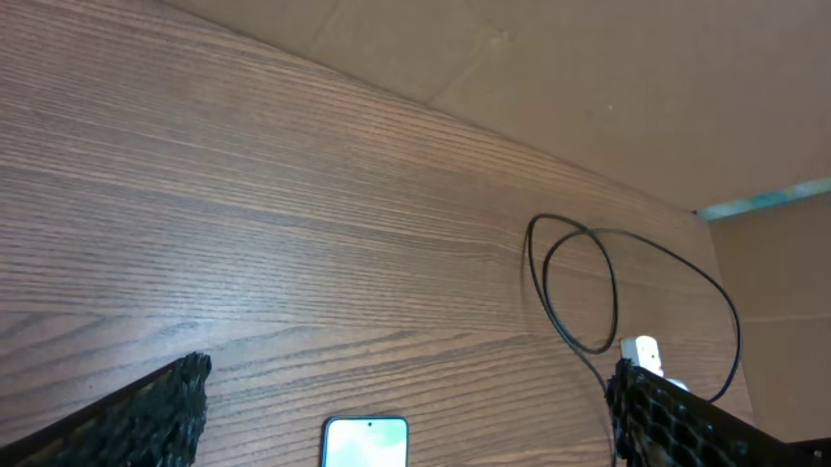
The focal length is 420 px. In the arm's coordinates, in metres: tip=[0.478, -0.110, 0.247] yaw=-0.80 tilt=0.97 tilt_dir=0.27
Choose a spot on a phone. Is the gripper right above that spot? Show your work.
Phone: at (365, 440)
Going straight down, the gripper lands at: (203, 383)
Error right in the image ~ 0.126 m
Error up in the image ~ -0.041 m
Image right, in the arm's axes = (cos(yaw), sin(yaw)) = (cos(-0.80), sin(-0.80)) = (0.697, -0.717)
Image up, in the arm's axes = (-sin(yaw), cos(yaw)) = (0.717, 0.697)
Move = error right * image right + error up * image up = 0.126 * (0.697, -0.717) + (-0.041) * (0.717, 0.697) = (0.058, -0.119) m
Target = tip + move = (0.478, -0.110) + (0.058, -0.119) = (0.536, -0.229) m
Length of the move = sqrt(0.058**2 + (-0.119)**2) = 0.132 m
Lined up (within 0.02 m)? 0.132 >= 0.02, so no
